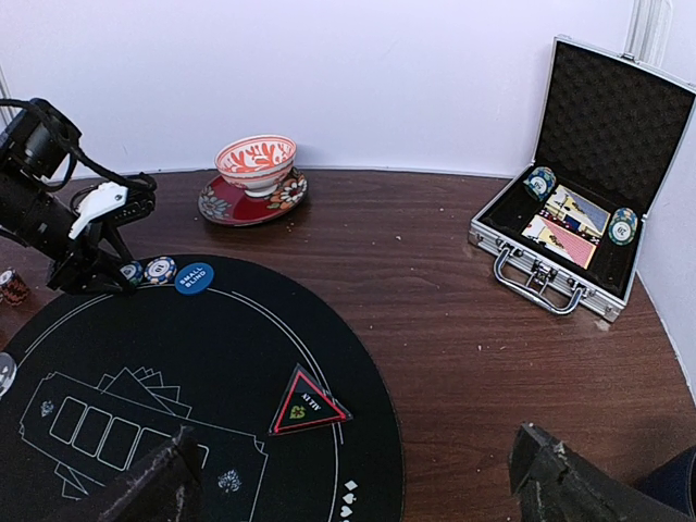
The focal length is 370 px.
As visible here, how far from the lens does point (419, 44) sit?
45.2 centimetres

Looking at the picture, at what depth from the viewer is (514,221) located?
16.70 inches

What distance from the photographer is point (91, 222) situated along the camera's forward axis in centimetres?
31.3

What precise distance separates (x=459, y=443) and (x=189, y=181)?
545 millimetres

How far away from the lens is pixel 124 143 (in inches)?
23.16

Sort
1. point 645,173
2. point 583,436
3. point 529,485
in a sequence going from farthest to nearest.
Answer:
point 645,173 > point 583,436 > point 529,485

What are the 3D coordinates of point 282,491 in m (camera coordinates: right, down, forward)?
(-0.053, 0.175, 0.236)

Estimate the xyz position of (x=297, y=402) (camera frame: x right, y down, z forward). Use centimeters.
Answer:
(-4.6, 12.0, 28.8)

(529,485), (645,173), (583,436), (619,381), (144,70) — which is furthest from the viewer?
(144,70)

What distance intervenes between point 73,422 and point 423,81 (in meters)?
0.60

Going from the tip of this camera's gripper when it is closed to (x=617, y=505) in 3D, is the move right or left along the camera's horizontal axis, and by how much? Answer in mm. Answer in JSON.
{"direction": "right", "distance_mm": 50}

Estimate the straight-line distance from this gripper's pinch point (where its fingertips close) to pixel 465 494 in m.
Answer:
0.20

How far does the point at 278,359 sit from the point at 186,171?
0.46 meters

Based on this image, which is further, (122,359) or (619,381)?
(122,359)

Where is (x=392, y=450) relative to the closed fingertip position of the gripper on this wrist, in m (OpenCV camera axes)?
(0.029, 0.095, 0.168)

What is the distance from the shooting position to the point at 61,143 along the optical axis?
10.17 inches

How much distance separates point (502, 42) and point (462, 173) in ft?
0.73

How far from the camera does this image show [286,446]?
0.862 feet

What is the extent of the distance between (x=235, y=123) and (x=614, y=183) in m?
0.60

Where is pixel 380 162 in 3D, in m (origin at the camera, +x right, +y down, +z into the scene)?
(0.044, -0.155, 0.588)

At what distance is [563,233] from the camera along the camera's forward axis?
410 millimetres

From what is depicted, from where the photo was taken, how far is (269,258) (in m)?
0.42

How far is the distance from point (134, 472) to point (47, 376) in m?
0.37

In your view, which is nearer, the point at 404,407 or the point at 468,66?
the point at 404,407

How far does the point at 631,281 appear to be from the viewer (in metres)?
0.34

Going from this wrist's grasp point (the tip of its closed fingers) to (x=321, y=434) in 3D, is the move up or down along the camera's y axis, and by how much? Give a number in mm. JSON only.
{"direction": "down", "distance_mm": 86}
